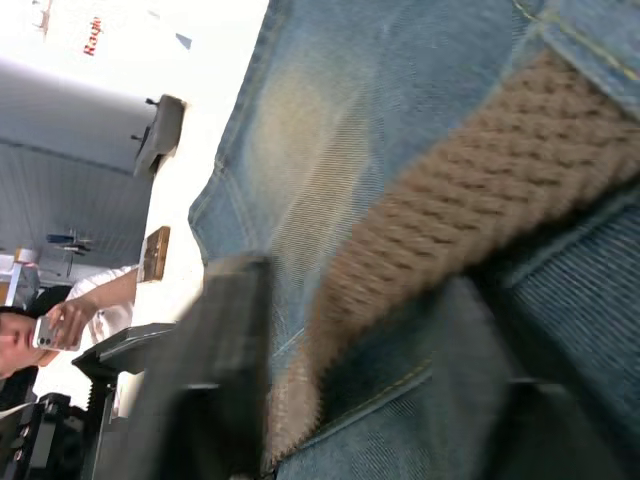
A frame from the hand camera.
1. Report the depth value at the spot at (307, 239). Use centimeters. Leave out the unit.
16.6
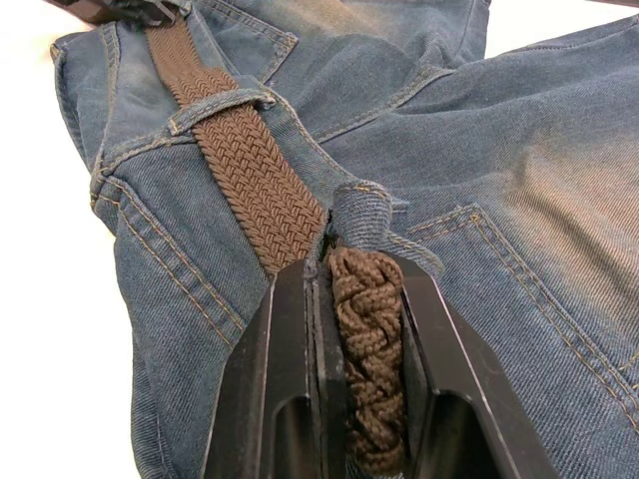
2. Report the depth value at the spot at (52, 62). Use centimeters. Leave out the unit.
27.7
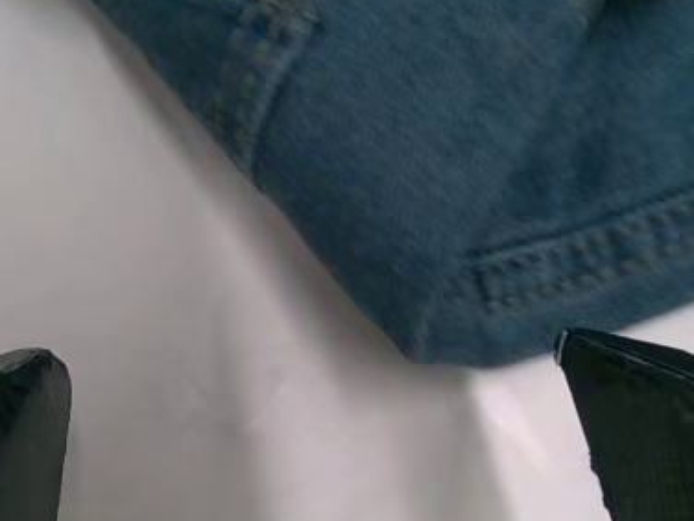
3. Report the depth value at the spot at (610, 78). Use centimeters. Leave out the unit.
14.2
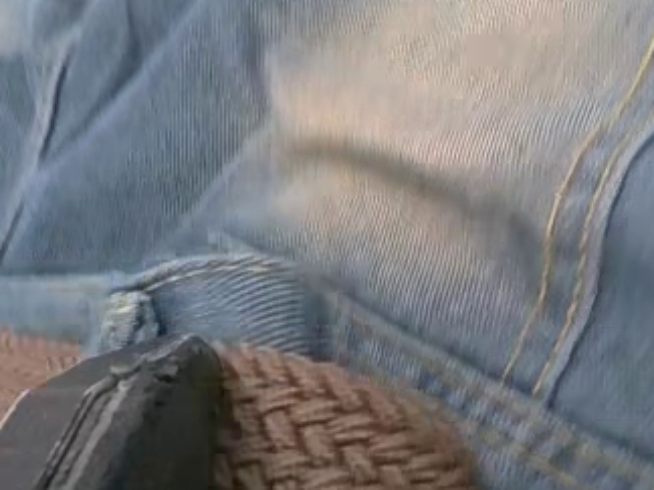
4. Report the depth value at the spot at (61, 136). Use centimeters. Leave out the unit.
23.8
